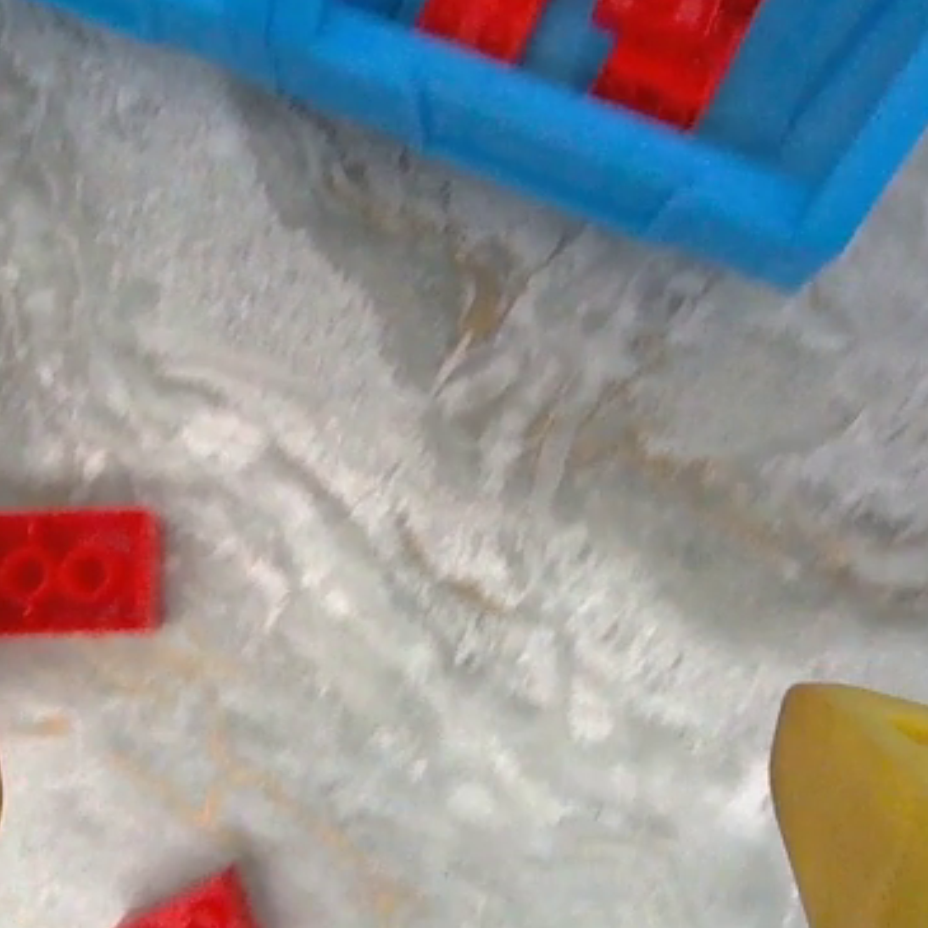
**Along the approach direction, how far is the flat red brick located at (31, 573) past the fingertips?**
around 5.5 in

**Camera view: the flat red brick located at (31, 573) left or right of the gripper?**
left

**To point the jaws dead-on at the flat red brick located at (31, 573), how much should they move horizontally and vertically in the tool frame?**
left 3.5 in, down 3.4 in

